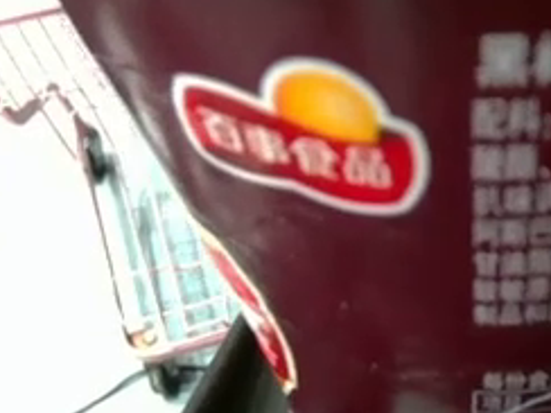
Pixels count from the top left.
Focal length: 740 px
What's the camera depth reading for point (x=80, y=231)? 1.42 metres
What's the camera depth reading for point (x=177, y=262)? 1.35 metres
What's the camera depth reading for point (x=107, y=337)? 1.30 metres
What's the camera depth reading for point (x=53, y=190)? 1.48 metres
